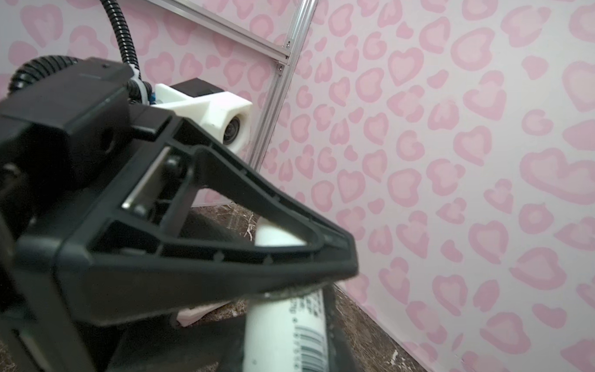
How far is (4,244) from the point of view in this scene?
0.212 ft

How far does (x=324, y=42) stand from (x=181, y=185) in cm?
72.6

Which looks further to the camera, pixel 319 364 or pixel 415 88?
pixel 415 88

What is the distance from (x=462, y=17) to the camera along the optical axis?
1.774ft

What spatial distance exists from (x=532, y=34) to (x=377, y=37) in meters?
0.271

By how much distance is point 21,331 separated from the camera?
0.078m

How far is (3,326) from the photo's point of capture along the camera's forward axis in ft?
0.253

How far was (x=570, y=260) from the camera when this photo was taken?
0.460 m

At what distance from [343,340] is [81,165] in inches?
3.31

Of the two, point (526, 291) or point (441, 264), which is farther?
point (441, 264)

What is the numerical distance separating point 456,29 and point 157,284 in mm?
654

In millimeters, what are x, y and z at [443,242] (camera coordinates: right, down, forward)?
(266, 94, 564)

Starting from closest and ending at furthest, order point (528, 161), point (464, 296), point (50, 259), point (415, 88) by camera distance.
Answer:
point (50, 259) < point (528, 161) < point (464, 296) < point (415, 88)

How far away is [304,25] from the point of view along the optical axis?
2.425ft

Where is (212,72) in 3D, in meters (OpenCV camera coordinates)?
(-0.201, -0.250, 0.656)

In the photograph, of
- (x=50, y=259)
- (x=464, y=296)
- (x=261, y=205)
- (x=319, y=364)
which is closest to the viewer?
(x=50, y=259)

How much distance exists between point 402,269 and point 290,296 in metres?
0.568

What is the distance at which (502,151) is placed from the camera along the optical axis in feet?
1.664

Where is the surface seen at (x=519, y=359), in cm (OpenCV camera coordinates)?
(34.4, 24.9, 49.8)

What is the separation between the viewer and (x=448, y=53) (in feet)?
1.823

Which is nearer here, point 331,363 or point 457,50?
point 331,363

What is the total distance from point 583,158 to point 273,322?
56.2cm

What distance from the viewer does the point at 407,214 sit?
0.603 metres
